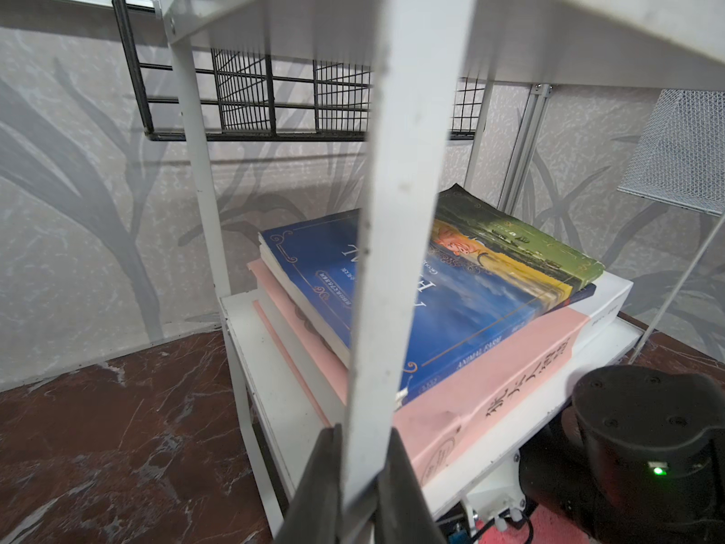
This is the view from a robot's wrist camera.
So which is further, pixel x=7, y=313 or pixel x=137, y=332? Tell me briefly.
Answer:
pixel x=137, y=332
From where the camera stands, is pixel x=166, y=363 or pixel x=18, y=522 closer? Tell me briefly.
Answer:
Pixel x=18, y=522, by the look of it.
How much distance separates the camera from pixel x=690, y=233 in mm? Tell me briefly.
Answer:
Maybe 565 mm.
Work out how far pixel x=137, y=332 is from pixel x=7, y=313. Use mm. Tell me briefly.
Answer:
Around 134 mm, point to point.
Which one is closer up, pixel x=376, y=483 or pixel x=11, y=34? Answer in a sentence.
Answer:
Pretty sure it's pixel x=376, y=483.
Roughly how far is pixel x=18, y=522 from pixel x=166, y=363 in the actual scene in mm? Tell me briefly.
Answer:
Just about 179 mm.
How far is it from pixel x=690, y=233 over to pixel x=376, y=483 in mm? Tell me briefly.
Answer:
Around 782 mm.
